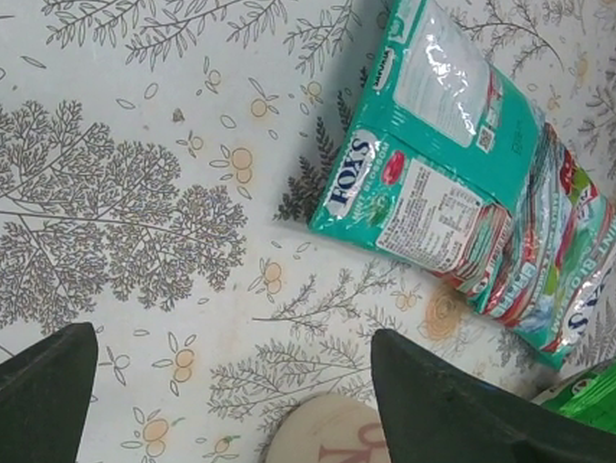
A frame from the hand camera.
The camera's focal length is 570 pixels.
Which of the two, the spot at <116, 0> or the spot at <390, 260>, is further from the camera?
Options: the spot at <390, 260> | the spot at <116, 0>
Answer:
the spot at <390, 260>
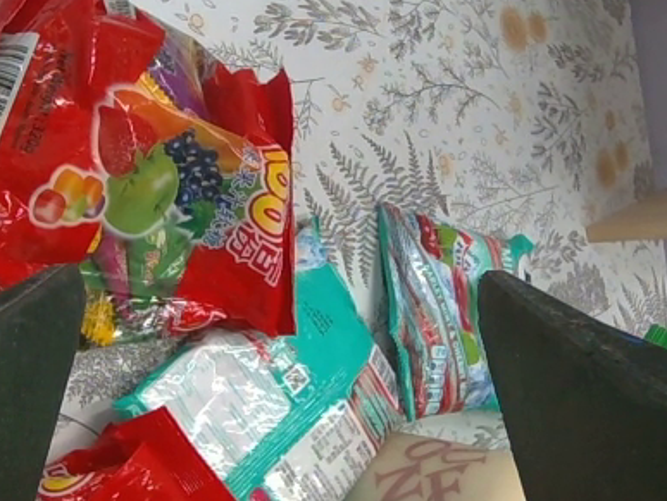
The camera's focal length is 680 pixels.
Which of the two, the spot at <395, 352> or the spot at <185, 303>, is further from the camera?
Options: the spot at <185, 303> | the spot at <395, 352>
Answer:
the spot at <395, 352>
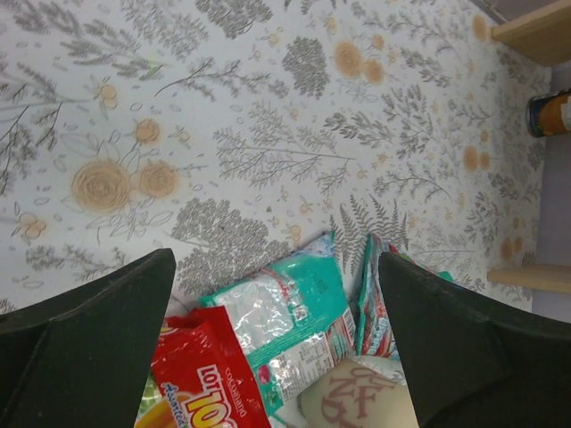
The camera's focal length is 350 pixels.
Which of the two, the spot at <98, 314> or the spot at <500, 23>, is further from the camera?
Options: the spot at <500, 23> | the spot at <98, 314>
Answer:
the spot at <500, 23>
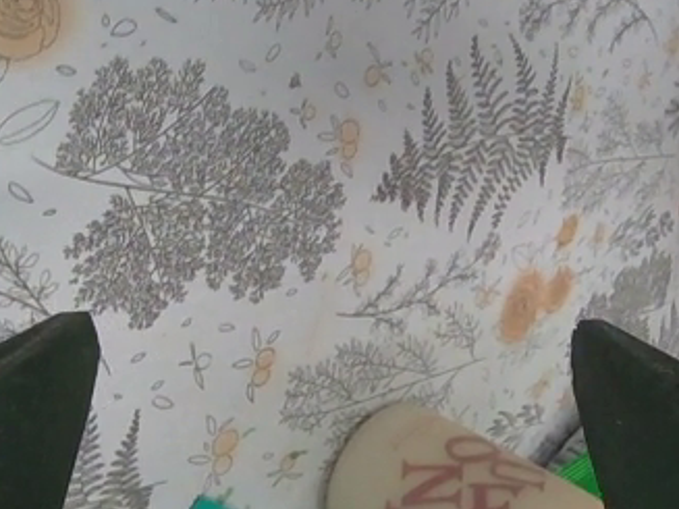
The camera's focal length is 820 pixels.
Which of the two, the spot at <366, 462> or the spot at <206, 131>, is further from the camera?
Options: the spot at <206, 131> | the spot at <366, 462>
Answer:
the spot at <366, 462>
